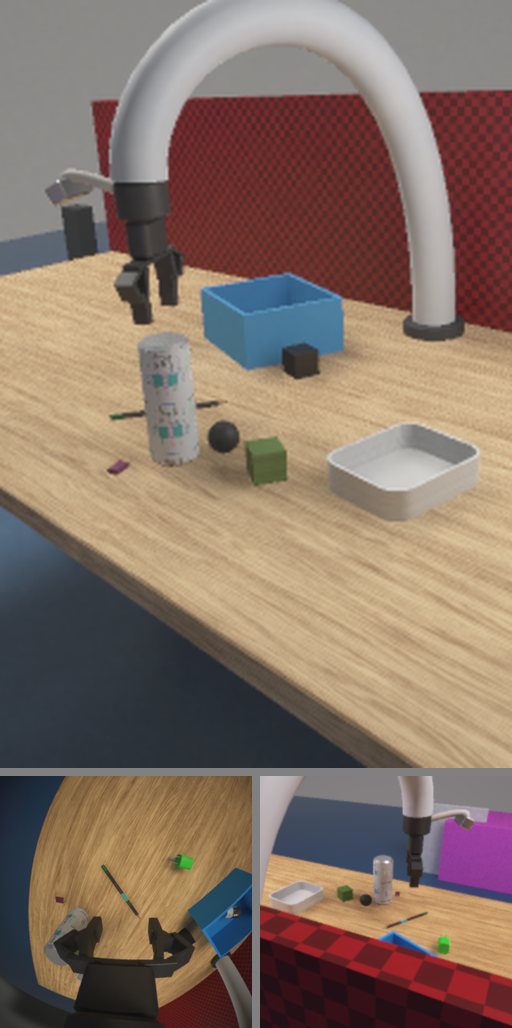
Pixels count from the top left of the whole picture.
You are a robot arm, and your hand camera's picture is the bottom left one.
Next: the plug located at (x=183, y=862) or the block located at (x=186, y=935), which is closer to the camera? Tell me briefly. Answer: the plug
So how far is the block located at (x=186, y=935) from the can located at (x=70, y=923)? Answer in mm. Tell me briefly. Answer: I get 264 mm.
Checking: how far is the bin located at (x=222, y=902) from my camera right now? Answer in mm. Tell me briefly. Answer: About 212 mm.
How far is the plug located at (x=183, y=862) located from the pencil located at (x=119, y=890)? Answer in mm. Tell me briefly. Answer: ~135 mm
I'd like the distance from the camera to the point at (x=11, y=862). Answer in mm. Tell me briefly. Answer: Roughly 839 mm from the viewpoint.
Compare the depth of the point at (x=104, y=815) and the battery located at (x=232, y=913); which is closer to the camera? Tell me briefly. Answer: the point at (x=104, y=815)
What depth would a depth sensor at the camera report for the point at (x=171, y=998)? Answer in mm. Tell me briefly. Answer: That's 524 mm.
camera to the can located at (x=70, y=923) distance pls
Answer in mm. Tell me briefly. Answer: 232 mm or so.
